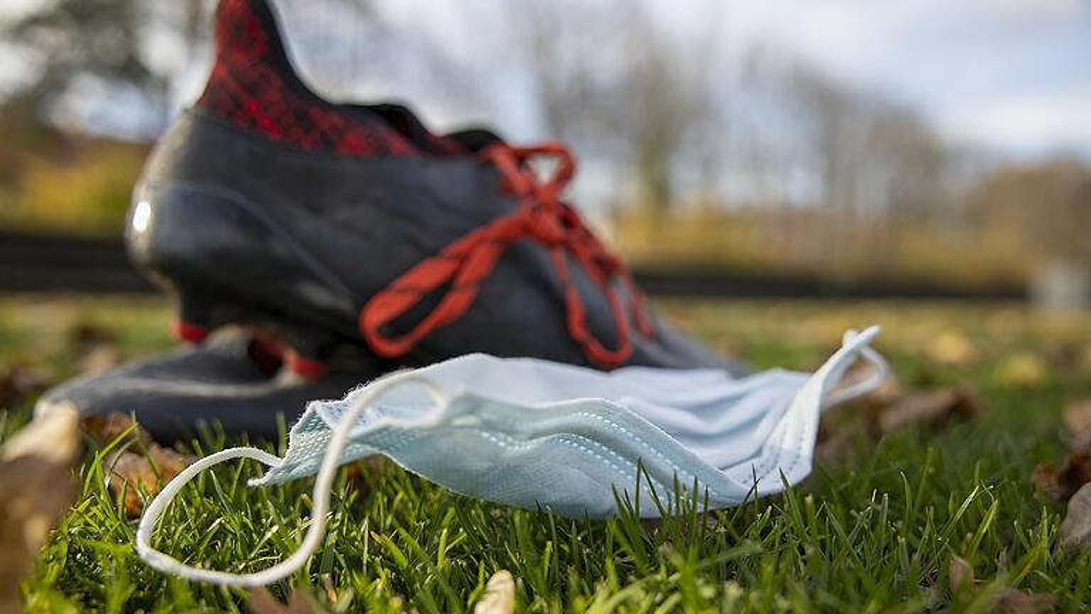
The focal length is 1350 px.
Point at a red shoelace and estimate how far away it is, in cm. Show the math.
Position in the image: (493, 246)
Edges: (360, 314), (601, 243)
Apparent span = √((601 - 360)² + (314 - 243)²) = 251 px
Real span ≈ 9.9 cm
Distance = focal length · real span / apparent span = 1350 · 9.9 / 251 = 53.2 cm
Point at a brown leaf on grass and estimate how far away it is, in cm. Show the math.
Position in the image: (929, 410)
Edges: (880, 419), (979, 401)
Apparent span = √((979 - 880)² + (419 - 401)²) = 101 px
Real span ≈ 4.4 cm
Distance = focal length · real span / apparent span = 1350 · 4.4 / 101 = 58.8 cm
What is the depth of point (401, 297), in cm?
51.3
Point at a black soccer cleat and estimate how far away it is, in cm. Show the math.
Position in the image: (205, 388)
Edges: (40, 400), (381, 371)
Apparent span = √((381 - 40)² + (400 - 371)²) = 342 px
Real span ≈ 13.0 cm
Distance = focal length · real span / apparent span = 1350 · 13.0 / 342 = 51.3 cm
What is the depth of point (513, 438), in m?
0.365
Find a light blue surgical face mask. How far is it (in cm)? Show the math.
Position in the image: (551, 435)
Edges: (165, 486), (881, 378)
Apparent span = √((881 - 165)² + (486 - 378)²) = 724 px
Real span ≈ 20.8 cm
Distance = focal length · real span / apparent span = 1350 · 20.8 / 724 = 38.8 cm
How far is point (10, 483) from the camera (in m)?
0.315
